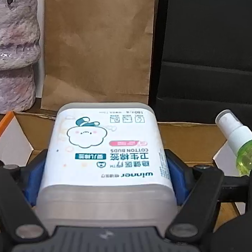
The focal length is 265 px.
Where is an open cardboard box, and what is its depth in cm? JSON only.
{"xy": [187, 132], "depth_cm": 36.2}
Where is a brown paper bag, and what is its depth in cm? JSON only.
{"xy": [97, 40], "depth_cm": 47.3}
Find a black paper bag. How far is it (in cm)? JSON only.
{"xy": [225, 37], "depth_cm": 41.4}
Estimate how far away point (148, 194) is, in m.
0.105
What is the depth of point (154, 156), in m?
0.122
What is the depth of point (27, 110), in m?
0.513
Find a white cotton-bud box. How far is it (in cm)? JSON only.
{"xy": [104, 154], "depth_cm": 12.3}
